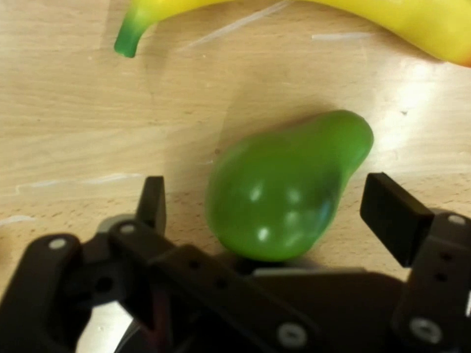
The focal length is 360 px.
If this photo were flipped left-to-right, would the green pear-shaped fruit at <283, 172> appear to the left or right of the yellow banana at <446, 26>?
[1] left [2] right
[2] right
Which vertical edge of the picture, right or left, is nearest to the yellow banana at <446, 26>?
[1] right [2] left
[1] right
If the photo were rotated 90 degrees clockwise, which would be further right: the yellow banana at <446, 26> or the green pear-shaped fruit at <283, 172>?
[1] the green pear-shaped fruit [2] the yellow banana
[2] the yellow banana
